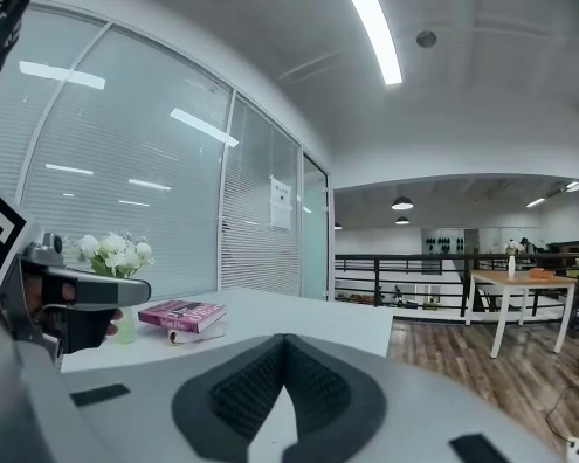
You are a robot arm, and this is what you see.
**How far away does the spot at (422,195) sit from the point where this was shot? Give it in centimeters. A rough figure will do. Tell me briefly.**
The camera sees the spot at (422,195) at a depth of 321 cm.

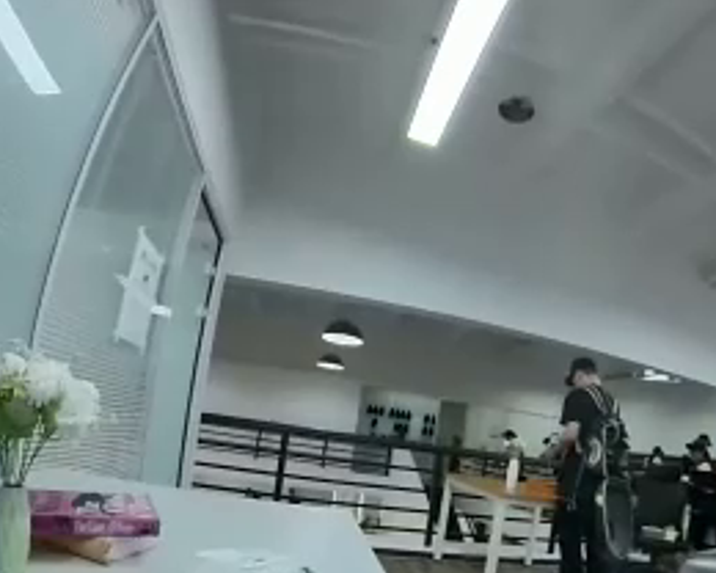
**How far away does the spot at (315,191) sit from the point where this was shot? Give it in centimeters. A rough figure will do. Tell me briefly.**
The camera sees the spot at (315,191) at a depth of 372 cm.

